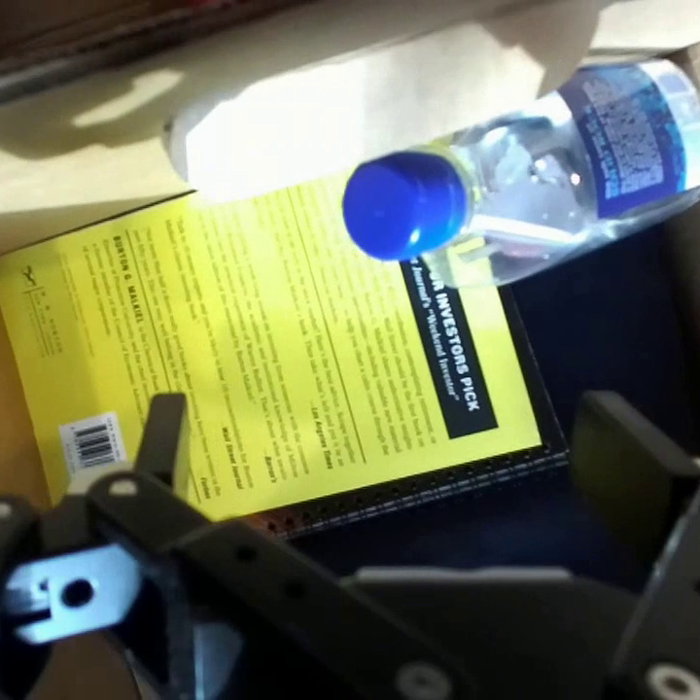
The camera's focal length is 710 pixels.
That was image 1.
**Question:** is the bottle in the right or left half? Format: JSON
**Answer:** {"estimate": "right"}

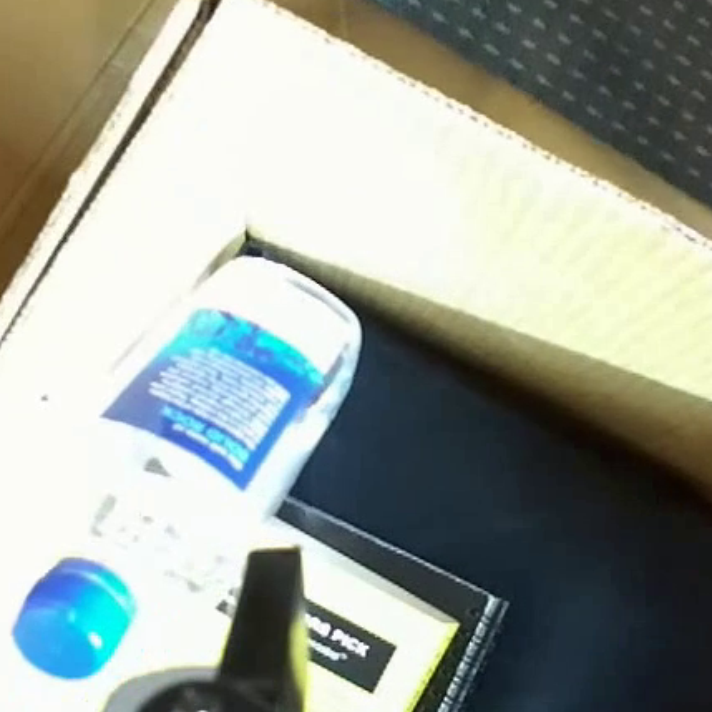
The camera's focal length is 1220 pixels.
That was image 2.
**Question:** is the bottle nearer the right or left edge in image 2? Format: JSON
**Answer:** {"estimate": "left"}

